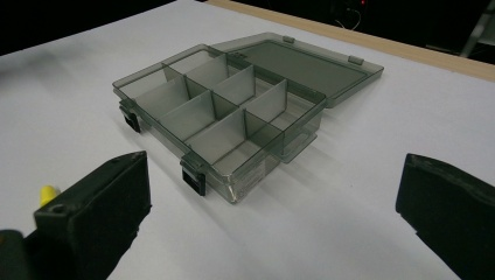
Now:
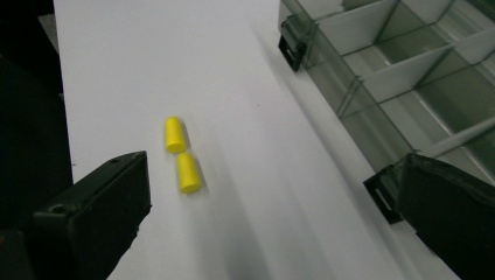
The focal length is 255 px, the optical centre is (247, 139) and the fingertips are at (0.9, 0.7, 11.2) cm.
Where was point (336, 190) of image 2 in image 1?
[169, 190]
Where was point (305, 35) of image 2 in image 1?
[131, 108]
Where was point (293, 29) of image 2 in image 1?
[124, 108]
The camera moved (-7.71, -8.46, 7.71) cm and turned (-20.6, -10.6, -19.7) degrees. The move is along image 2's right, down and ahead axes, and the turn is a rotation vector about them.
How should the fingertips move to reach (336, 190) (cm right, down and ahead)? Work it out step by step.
Same point in image 1: (169, 190)
Lens distortion: small
Without the rotation = (169, 190) rotated by (20.6, 10.6, 19.7) degrees = (221, 78)
Shift in x = 221 - 336 = -115 px
Pixels from centre = 221 - 247 = -26 px
Depth = (focal length × move right - pixels from centre × move ahead) / shift = (255 × (-7.71) - (-26) × 7.71) / (-115) = (-1966.05 - (-200.46)) / (-115) = -1765.59 / (-115) = 15.4 cm
Right of the camera = (x - centre x) × depth / focal length = (336 - 247) × 15.4 / 255 = 5.4 cm
Down from the camera = (y - centre y) × depth / focal length = (190 - 139) × 15.4 / 255 = 3.1 cm
Offset = (right, down, depth) - fingertips = (5.4, 3.1, 15.4) - (0.9, 0.7, 11.2) = (4.5, 2.4, 4.2) cm
Is that point where the fingertips would close? no
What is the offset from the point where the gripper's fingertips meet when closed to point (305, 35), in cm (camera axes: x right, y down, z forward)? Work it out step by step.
Same point in image 1: (131, 108)
Lens distortion: small
Without the rotation = (131, 108) rotated by (20.6, 10.6, 19.7) degrees = (206, -21)
Shift in x = 206 - 305 = -99 px
Pixels from centre = 206 - 247 = -41 px
Depth = (focal length × move right - pixels from centre × move ahead) / shift = (255 × (-7.71) - (-41) × 7.71) / (-99) = (-1966.05 - (-316.11)) / (-99) = -1649.94 / (-99) = 16.7 cm
Right of the camera = (x - centre x) × depth / focal length = (305 - 247) × 16.7 / 255 = 3.8 cm
Down from the camera = (y - centre y) × depth / focal length = (35 - 139) × 16.7 / 255 = -6.8 cm
Offset = (right, down, depth) - fingertips = (3.8, -6.8, 16.7) - (0.9, 0.7, 11.2) = (2.9, -7.5, 5.5) cm
Is that point where the fingertips would close? no
